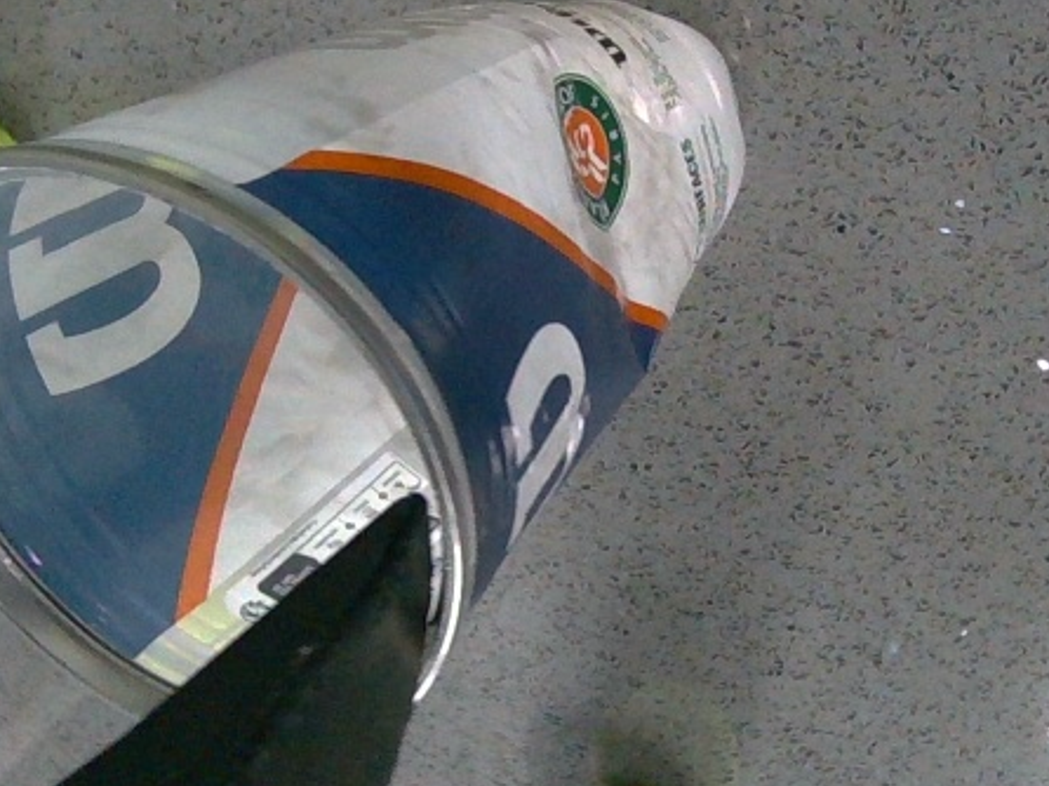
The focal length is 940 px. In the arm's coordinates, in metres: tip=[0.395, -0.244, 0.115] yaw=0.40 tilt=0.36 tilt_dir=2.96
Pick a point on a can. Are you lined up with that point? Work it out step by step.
Can: at (375, 321)
Where the gripper would land: (877, 205)
Gap right in the image ≈ -0.036 m
Gap up in the image ≈ 0.023 m (measured in the arm's xy plane; from this camera angle, the point appears below the landing spot)
Image right, in the arm's axes = (cos(yaw), sin(yaw)) = (cos(0.40), sin(0.40)) = (0.921, 0.389)
Image up, in the arm's axes = (-sin(yaw), cos(yaw)) = (-0.389, 0.921)
Move = gap right * image right + gap up * image up = -0.036 * (0.921, 0.389) + 0.023 * (-0.389, 0.921) = (-0.042, 0.007) m
Target = tip + move = (0.395, -0.244) + (-0.042, 0.007) = (0.353, -0.237) m
Length of the move = sqrt((-0.042)^2 + 0.007^2) = 0.043 m
Lined up (within 0.02 m)? 0.043 >= 0.02, so no
